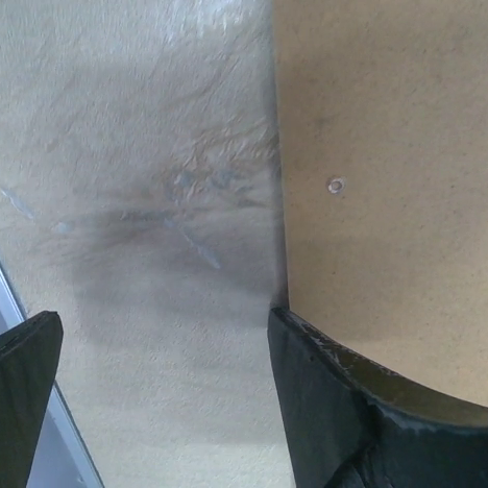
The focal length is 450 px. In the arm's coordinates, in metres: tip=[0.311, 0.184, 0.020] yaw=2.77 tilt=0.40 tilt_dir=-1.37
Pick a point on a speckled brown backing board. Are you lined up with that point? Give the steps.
Speckled brown backing board: pixel (450, 86)
Where the gripper would land: (173, 299)
Offset right in the picture: about 0.071 m
Offset up in the picture: about 0.075 m
Picture right, in the arm's axes = (cos(yaw), sin(yaw)) = (cos(2.77), sin(2.77)) = (-0.932, 0.363)
Picture up, in the arm's axes = (-sin(yaw), cos(yaw)) = (-0.363, -0.932)
Move = offset right * picture right + offset up * picture up = 0.071 * (-0.932, 0.363) + 0.075 * (-0.363, -0.932) = (-0.093, -0.044) m
Goal = tip + move = (0.311, 0.184) + (-0.093, -0.044) = (0.218, 0.140) m
Length of the move = sqrt((-0.093)^2 + (-0.044)^2) = 0.103 m
Lined up (within 0.02 m)? 0.103 >= 0.02, so no
